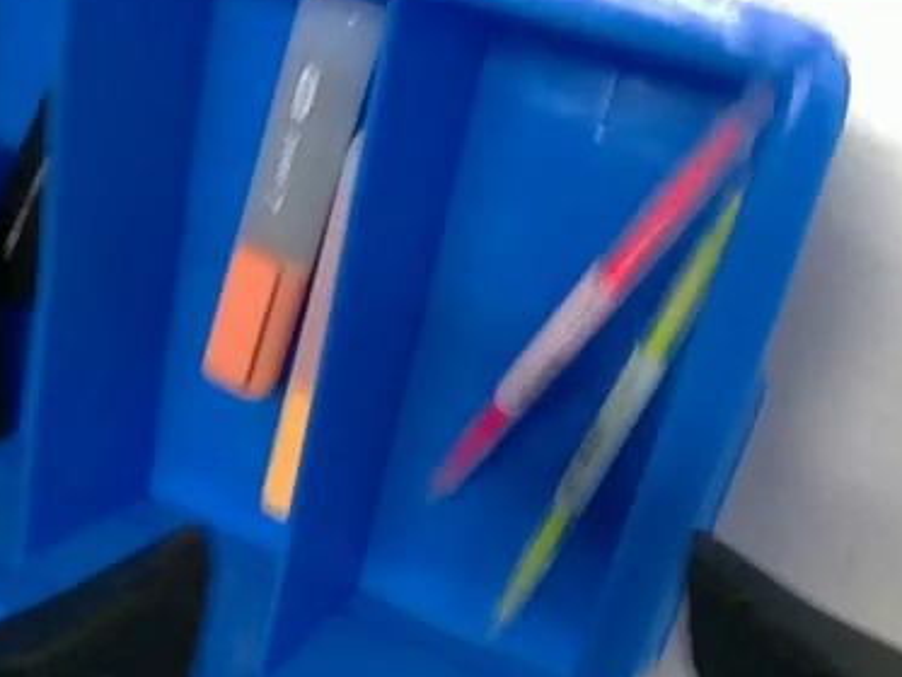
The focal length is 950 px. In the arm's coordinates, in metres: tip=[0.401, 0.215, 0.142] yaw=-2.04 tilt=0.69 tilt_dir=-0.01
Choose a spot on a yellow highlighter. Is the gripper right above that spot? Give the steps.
Yellow highlighter: pixel (642, 373)
Going straight down, the gripper lands at: (615, 391)
Offset right in the picture ≈ 0.007 m
Offset up in the picture ≈ 0.005 m
Picture right, in the arm's axes = (cos(yaw), sin(yaw)) = (cos(-2.04), sin(-2.04)) = (-0.452, -0.892)
Picture up, in the arm's axes = (-sin(yaw), cos(yaw)) = (0.892, -0.452)
Move = offset right * picture right + offset up * picture up = 0.007 * (-0.452, -0.892) + 0.005 * (0.892, -0.452) = (0.001, -0.009) m
Target = tip + move = (0.401, 0.215) + (0.001, -0.009) = (0.402, 0.206) m
Distance to move = sqrt(0.001^2 + (-0.009)^2) = 0.009 m
Lined up (within 0.02 m)? 0.009 < 0.02, so yes
